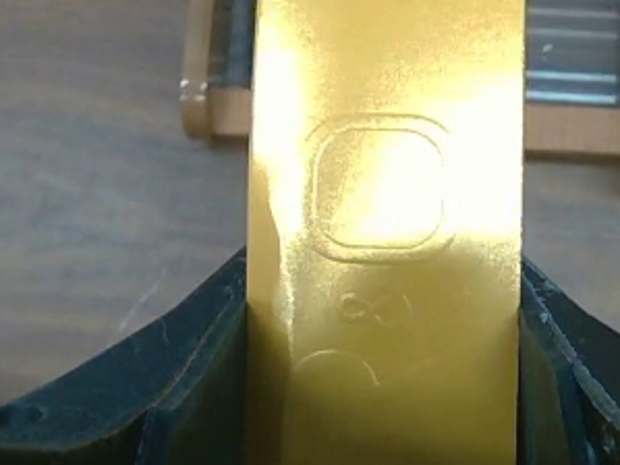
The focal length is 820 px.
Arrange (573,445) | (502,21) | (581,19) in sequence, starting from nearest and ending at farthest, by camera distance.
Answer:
1. (573,445)
2. (502,21)
3. (581,19)

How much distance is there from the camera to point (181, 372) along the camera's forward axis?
0.296 feet

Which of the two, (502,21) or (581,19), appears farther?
(581,19)

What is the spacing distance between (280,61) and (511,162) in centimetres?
3.5

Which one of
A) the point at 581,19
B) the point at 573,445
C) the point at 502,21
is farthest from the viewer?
the point at 581,19

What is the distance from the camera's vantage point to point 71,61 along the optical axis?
0.39 m

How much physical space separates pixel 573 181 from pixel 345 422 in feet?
0.92

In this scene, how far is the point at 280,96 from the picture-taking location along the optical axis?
11.6cm

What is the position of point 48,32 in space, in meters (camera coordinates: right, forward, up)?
(-0.122, 0.388, 0.095)

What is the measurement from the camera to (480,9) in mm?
110

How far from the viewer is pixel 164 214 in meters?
0.38

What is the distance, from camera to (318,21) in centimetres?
11.5

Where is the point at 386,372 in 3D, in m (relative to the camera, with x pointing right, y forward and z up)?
(0.010, 0.110, -0.018)

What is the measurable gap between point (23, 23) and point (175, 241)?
12.8cm

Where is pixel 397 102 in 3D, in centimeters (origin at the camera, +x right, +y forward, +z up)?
(1.2, 11.2, 1.8)

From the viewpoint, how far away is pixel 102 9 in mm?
388

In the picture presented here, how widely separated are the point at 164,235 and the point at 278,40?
0.875ft

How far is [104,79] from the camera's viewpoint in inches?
15.11

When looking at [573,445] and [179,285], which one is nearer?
[573,445]

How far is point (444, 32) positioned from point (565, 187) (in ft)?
0.88

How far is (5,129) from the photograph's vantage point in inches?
15.15

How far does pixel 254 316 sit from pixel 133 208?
0.27 metres
